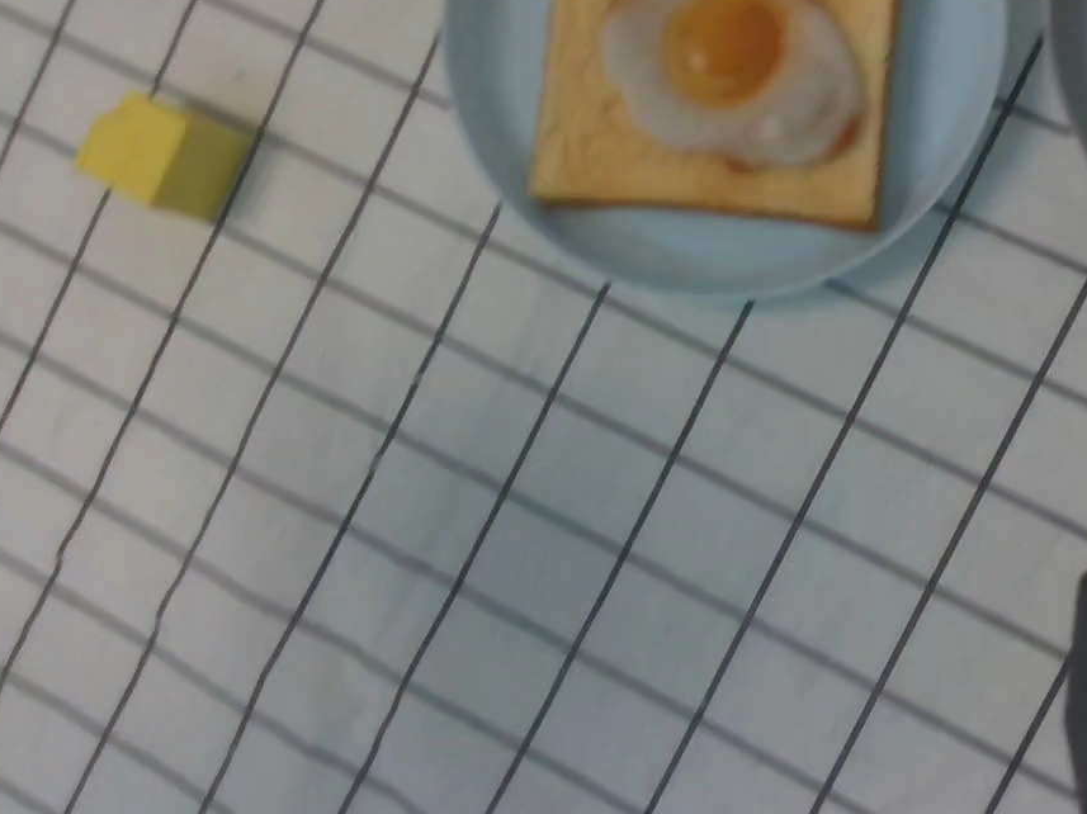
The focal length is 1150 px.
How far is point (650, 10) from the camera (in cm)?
36.6
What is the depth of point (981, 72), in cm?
36.1
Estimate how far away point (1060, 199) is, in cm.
37.2
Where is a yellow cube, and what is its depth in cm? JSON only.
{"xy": [160, 152], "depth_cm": 39.2}
